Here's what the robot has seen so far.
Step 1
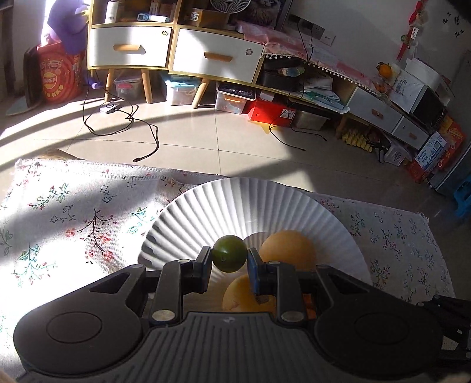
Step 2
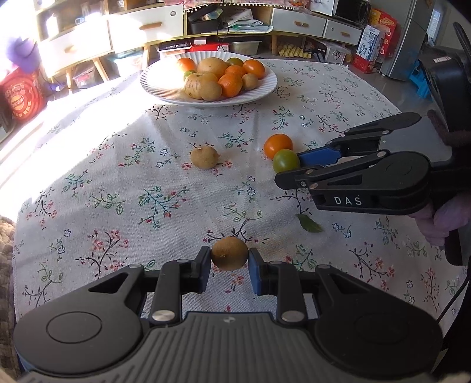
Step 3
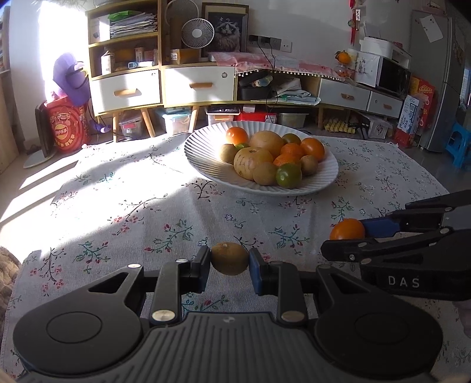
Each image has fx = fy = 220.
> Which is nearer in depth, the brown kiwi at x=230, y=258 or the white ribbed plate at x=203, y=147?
brown kiwi
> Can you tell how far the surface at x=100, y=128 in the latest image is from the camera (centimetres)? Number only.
102.7
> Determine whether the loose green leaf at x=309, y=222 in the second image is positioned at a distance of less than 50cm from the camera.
yes
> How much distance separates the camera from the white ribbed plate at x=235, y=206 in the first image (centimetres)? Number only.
20.3
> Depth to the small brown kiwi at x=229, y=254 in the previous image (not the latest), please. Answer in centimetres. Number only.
14.0
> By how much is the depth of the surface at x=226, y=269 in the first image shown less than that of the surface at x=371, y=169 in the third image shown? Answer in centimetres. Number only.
20.5
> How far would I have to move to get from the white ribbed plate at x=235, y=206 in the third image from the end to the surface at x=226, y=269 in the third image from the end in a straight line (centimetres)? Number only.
7.4
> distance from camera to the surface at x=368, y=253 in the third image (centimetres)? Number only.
12.0
